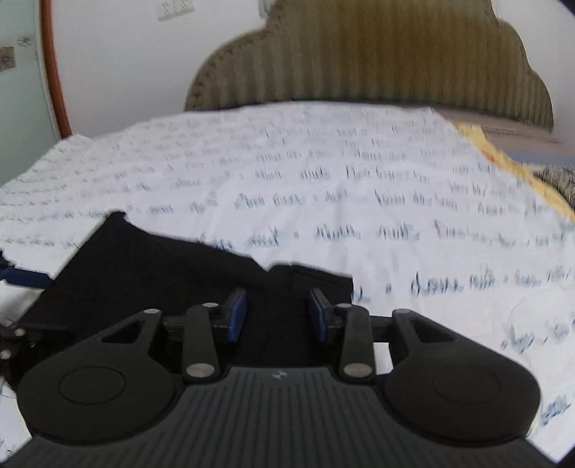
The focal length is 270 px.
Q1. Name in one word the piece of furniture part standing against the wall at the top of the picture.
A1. Headboard

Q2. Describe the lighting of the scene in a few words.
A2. Bright and fairly even

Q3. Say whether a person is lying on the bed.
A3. No, nobody is there.

Q4. From the surface at (211, 72), how far is the surface at (105, 160)? (Unit: meters) Roughly is fine.
A4. Approx. 0.64 meters

